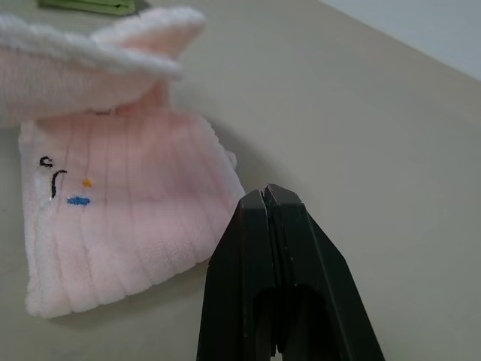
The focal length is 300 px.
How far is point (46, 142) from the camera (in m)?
0.166
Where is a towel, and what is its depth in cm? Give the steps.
Pixel: (132, 188)
Opposite edges: (22, 167), (217, 139)
Span in pixels = sqrt((217 - 22)^2 + (167 - 139)^2) = 197 px
Actual span: about 11.1 cm
Depth = focal length * actual span / span in pixels = 300 * 11.1 / 197 = 16.9 cm
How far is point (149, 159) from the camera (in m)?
0.177
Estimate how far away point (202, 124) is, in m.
0.197
